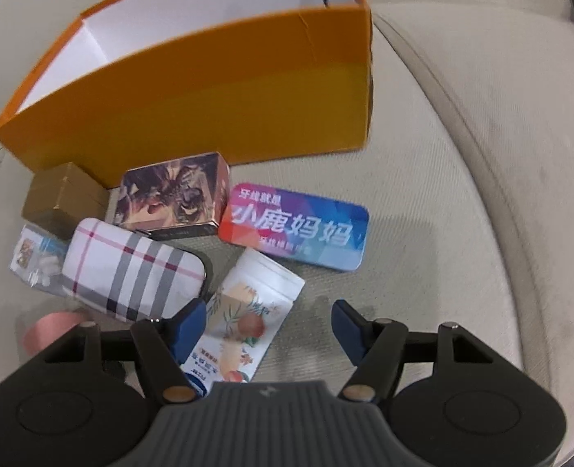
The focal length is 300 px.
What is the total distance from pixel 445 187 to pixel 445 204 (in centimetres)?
1.5

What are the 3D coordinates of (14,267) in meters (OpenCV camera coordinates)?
(-0.238, 0.030, 0.187)

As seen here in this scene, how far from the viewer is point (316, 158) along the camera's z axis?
8.99 inches

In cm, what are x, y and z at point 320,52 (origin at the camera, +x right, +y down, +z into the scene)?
(1.9, -9.8, 14.4)

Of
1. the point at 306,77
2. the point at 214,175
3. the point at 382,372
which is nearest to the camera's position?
the point at 382,372

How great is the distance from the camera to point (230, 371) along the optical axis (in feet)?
0.534

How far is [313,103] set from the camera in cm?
17.8

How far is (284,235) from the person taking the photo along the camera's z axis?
19.2cm

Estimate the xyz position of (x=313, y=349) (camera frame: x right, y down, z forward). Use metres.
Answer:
(0.017, 0.072, 0.180)

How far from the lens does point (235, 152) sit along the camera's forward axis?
22.0 centimetres

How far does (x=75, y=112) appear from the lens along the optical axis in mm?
159

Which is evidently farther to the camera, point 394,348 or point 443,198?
point 443,198

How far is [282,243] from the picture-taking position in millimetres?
190

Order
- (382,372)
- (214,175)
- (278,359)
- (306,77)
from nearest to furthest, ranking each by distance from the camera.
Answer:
(382,372)
(306,77)
(278,359)
(214,175)

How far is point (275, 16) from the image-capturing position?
123 millimetres

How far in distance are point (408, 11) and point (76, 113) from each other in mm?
441

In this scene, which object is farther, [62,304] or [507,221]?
[62,304]

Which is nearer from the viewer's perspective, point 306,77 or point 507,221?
point 306,77

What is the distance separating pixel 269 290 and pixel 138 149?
145mm

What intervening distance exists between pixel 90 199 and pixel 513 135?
0.383 m

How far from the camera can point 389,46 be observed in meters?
0.290

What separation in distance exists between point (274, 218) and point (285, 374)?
10.0 centimetres

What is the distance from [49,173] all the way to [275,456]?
0.271 m
